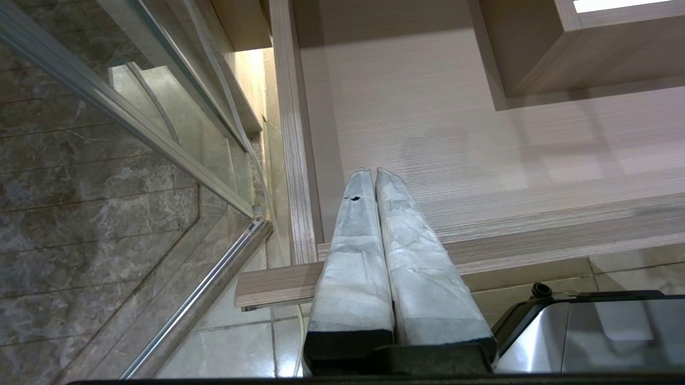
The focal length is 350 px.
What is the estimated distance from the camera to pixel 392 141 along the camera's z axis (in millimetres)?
400

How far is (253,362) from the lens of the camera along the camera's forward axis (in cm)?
54.8

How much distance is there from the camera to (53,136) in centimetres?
63.5

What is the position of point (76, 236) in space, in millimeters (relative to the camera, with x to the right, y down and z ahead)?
(-438, 58, 579)

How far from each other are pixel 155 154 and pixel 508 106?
58.1 centimetres

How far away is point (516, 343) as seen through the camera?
35.0 cm

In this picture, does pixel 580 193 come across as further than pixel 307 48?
No

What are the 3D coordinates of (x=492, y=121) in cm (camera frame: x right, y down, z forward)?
(18.1, -9.4, 40.6)

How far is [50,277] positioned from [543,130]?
2.468 feet

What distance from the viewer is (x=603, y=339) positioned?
0.353m

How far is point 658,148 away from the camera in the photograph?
1.296 feet

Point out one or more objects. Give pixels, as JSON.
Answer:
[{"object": "glass panel", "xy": [123, 106]}]

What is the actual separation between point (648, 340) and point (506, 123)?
26.9 cm

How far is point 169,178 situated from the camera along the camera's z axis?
2.023ft

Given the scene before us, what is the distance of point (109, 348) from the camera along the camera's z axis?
531mm

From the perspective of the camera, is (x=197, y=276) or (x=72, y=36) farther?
(x=197, y=276)

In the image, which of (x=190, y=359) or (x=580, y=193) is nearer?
(x=580, y=193)

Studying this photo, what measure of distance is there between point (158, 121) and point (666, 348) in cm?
54.4
